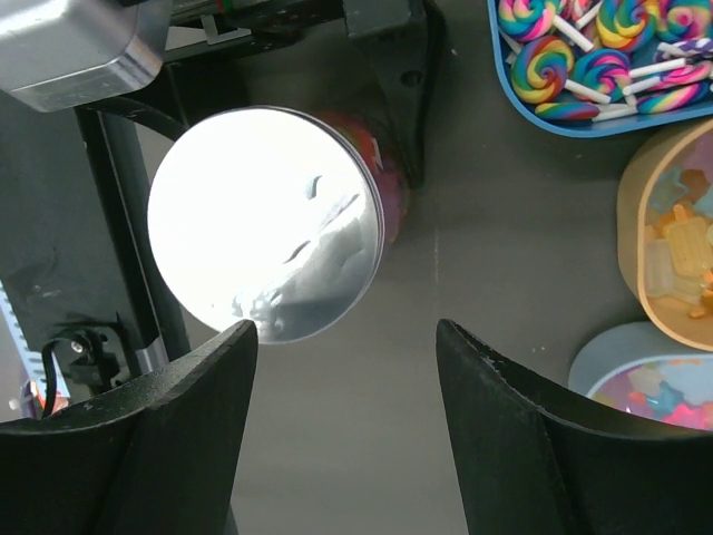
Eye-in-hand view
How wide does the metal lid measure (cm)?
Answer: 8.5
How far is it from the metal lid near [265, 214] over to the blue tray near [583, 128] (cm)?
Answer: 13.5
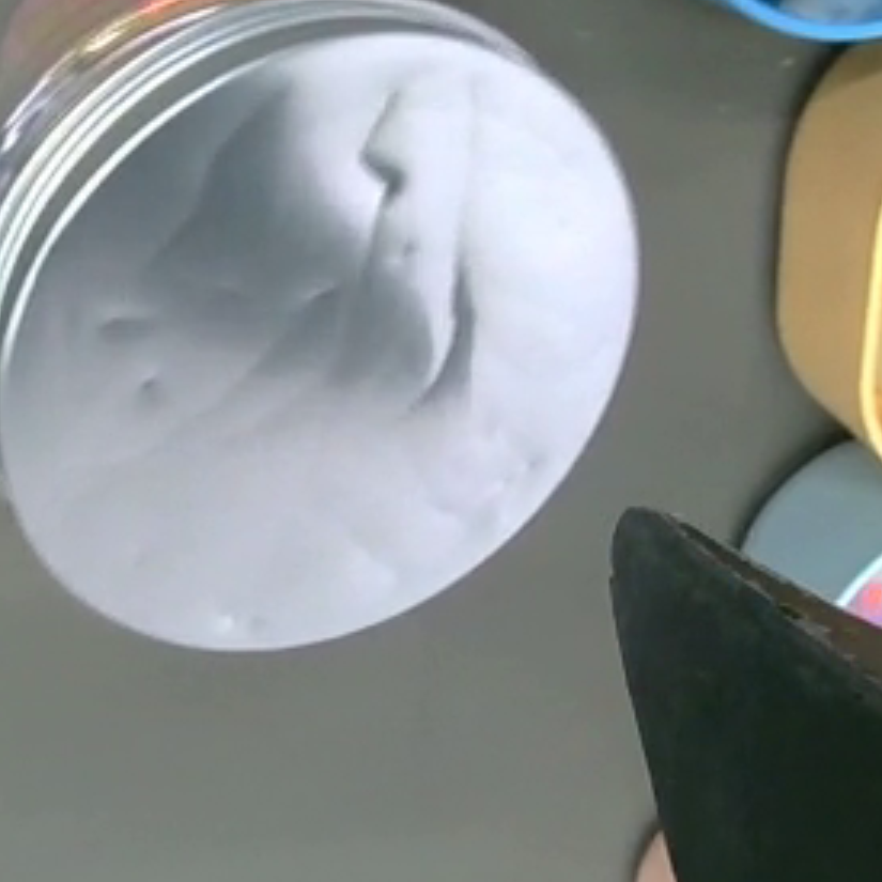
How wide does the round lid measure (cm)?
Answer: 8.2
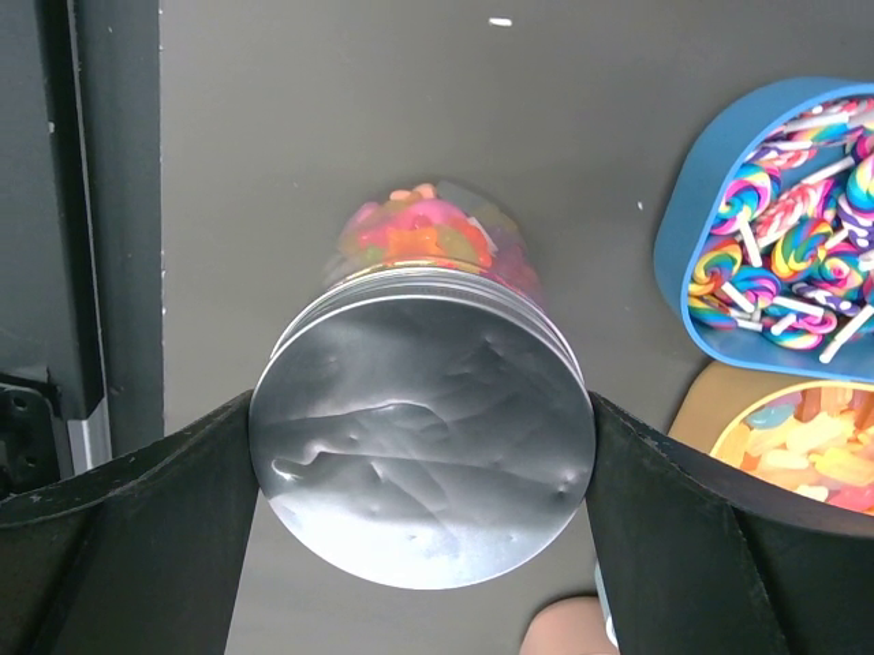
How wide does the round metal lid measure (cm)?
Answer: 7.9
